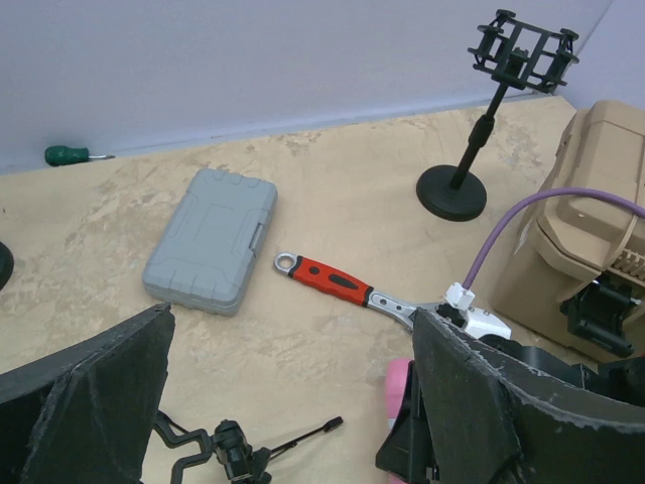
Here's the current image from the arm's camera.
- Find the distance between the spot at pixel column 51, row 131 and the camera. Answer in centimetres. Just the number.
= 63.5
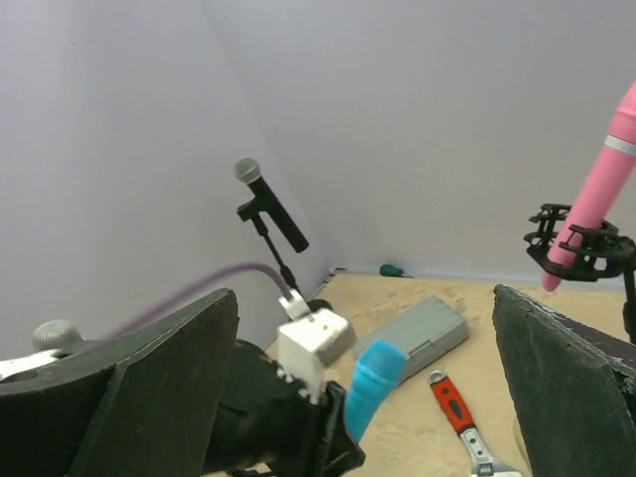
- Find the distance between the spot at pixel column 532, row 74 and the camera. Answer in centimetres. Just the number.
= 61.5
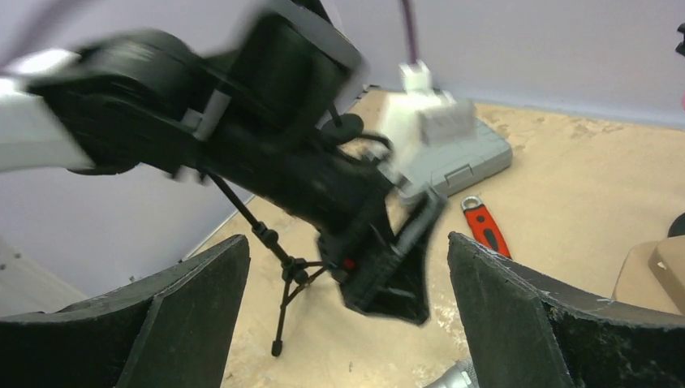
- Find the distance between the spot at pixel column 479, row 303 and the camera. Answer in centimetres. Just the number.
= 11.3
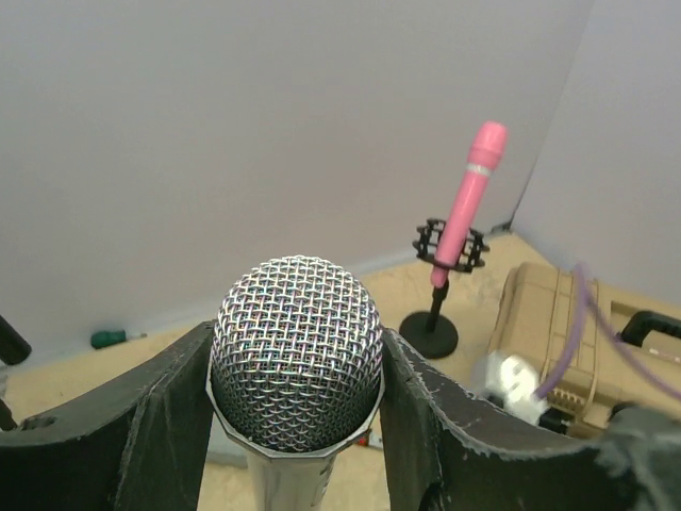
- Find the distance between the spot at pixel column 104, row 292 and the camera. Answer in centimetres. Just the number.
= 78.1
